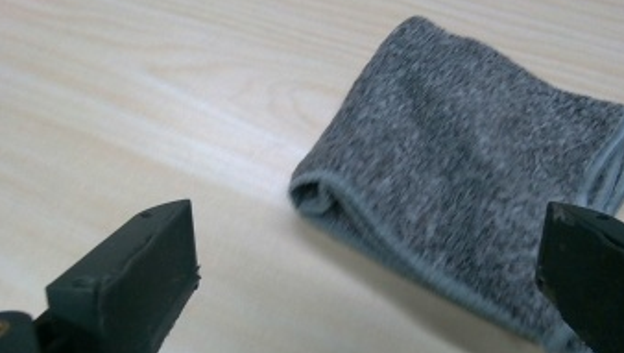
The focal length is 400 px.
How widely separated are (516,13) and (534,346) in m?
0.213

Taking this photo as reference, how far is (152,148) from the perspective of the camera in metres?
0.217

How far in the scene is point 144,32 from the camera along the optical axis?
0.266 metres

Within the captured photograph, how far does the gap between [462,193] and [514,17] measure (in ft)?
0.532

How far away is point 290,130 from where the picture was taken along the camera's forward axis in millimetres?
219

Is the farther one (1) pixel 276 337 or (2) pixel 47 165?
(2) pixel 47 165

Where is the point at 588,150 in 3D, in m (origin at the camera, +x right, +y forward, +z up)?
(0.127, 0.179, 0.012)

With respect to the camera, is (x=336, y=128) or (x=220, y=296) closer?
(x=220, y=296)

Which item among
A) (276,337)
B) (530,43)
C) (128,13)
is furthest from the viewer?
(128,13)

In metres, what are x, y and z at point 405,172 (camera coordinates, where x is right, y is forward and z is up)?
(0.043, 0.183, 0.002)

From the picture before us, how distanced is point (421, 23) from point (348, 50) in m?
0.047

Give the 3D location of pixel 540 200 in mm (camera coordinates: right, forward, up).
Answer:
(97, 165, -10)

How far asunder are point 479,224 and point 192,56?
19.3 cm

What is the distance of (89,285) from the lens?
61 mm

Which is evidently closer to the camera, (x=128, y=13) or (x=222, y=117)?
(x=222, y=117)

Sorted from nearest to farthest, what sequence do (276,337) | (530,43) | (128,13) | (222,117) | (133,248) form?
(133,248) → (276,337) → (222,117) → (530,43) → (128,13)

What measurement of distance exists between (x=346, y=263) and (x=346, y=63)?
126 mm

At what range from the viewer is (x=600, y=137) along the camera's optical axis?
18.1cm

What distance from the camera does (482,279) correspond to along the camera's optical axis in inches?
5.84

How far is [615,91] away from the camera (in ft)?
0.741

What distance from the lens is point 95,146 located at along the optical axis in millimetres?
219

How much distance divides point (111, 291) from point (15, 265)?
0.162 m

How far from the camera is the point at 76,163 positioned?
214 millimetres
